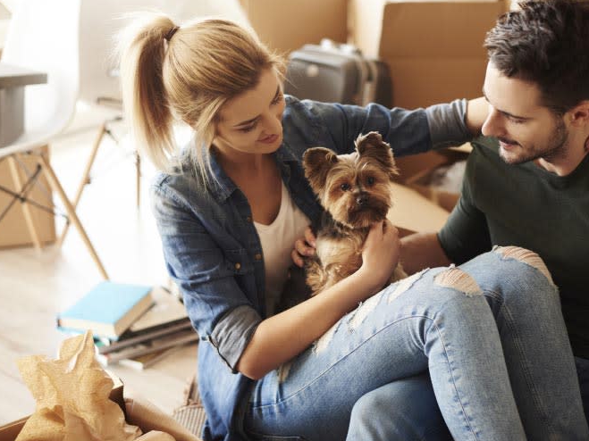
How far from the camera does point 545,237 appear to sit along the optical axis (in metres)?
1.59

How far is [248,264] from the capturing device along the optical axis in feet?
5.11

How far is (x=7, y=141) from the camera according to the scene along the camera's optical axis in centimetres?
250

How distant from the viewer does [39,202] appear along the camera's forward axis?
3.09 meters

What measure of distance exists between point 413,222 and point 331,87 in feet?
2.55

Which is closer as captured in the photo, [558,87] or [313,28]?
[558,87]

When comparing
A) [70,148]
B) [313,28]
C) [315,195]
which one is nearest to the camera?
[315,195]

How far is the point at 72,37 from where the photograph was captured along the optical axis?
2.70 m

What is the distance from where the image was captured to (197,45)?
56.5 inches

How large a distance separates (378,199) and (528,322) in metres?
0.43

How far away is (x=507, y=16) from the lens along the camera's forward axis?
4.79 ft

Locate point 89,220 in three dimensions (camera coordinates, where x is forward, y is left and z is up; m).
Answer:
(3.43, 0.95, 0.00)

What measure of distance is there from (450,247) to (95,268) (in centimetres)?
166

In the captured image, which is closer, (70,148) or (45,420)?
(45,420)

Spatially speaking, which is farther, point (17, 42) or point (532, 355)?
point (17, 42)

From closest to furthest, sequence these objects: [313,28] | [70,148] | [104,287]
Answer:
[104,287], [313,28], [70,148]

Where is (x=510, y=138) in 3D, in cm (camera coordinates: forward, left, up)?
(148, -44, 16)

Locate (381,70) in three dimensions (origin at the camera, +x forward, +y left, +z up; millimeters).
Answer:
(2868, -337, 582)

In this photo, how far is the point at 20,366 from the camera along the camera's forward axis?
1.39 m

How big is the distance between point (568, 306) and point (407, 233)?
0.74 m

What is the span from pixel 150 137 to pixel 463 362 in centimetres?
77

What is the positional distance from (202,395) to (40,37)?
1.72 metres

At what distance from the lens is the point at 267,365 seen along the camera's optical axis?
146cm
